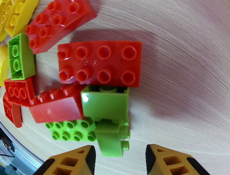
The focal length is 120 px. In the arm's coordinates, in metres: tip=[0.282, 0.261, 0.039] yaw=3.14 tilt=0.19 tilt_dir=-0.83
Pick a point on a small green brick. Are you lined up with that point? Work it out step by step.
Small green brick: pixel (111, 138)
Going straight down, the gripper lands at: (121, 149)
Error right in the image ≈ -0.008 m
Error up in the image ≈ 0.013 m
Image right, in the arm's axes = (cos(yaw), sin(yaw)) = (cos(3.14), sin(3.14)) = (-1.000, 0.002)
Image up, in the arm's axes = (-sin(yaw), cos(yaw)) = (-0.002, -1.000)
Move = error right × image right + error up × image up = -0.008 × (-1.000, 0.002) + 0.013 × (-0.002, -1.000) = (0.008, -0.013) m
New position = tip + move = (0.282, 0.261) + (0.008, -0.013) = (0.290, 0.248) m
Distance to move = √(0.008² + (-0.013)²) = 0.015 m
Lined up (within 0.02 m)? 0.015 < 0.02, so yes
